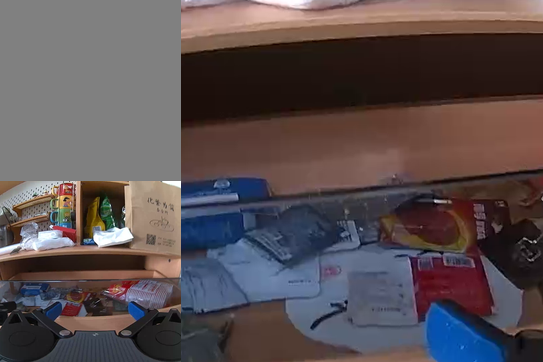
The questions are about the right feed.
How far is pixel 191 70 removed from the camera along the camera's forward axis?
0.55 metres

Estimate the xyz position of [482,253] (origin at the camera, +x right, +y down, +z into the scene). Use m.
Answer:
(0.099, 0.058, 0.390)

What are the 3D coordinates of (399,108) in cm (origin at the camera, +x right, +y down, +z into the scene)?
(3.4, -6.5, 44.5)

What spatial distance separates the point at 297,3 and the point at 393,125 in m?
0.21

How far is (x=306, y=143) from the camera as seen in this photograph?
447 mm

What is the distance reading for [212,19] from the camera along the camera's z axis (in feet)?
0.87

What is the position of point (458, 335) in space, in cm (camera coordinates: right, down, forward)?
(2.5, 3.8, 11.7)

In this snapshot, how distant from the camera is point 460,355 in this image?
11.4 centimetres

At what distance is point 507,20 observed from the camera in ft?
0.92

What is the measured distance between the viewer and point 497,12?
0.920 ft

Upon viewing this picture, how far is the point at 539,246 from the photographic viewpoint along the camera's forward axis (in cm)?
39.5

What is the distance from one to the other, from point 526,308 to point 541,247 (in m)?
0.07

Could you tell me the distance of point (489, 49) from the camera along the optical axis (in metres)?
0.63

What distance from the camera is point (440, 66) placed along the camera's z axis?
2.035 ft

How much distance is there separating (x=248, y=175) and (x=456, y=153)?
20.0cm

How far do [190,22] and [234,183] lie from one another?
203 millimetres

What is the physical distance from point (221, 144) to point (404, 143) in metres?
0.17

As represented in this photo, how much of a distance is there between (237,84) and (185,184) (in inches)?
7.18
